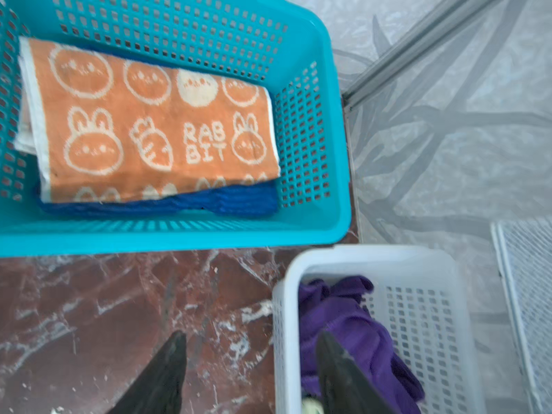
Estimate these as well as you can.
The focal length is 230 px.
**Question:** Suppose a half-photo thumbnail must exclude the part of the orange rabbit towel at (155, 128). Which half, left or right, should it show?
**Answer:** Right

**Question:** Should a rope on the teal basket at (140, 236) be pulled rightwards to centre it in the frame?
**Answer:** Yes

